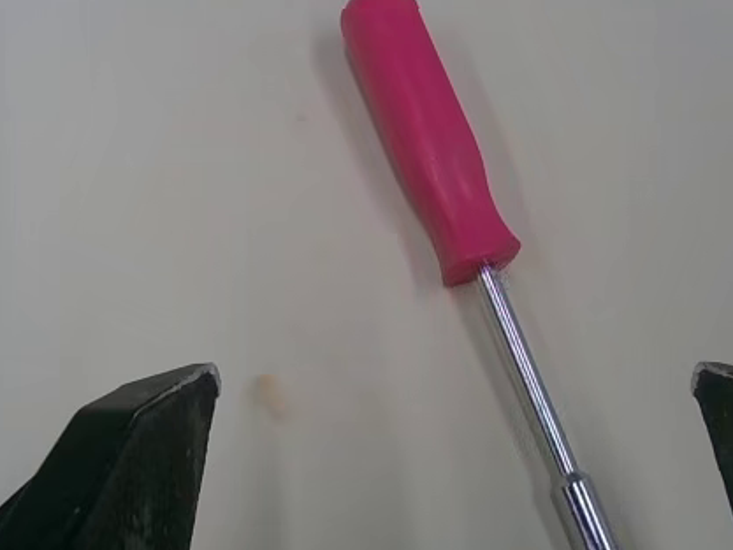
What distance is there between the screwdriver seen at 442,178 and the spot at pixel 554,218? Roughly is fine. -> Estimated: 4 cm.
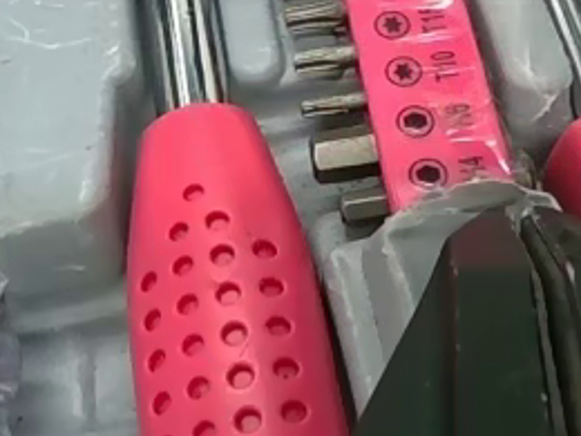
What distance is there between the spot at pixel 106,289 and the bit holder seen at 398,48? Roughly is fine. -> Estimated: 5 cm.
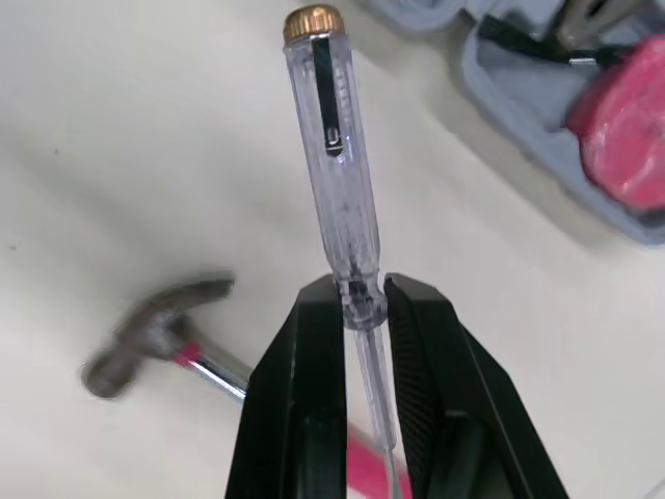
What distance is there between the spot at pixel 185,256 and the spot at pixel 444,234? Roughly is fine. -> Estimated: 11 cm.
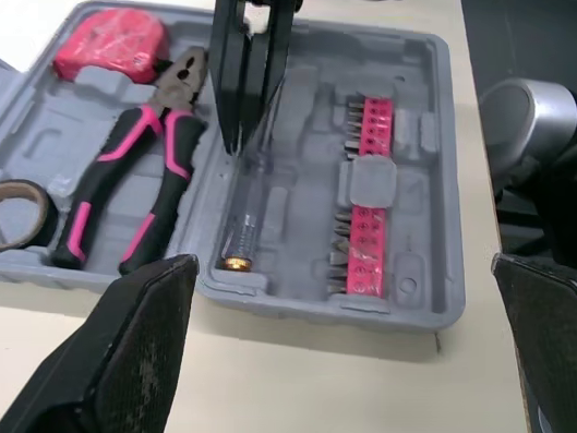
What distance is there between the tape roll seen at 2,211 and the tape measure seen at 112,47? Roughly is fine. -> Estimated: 12 cm.
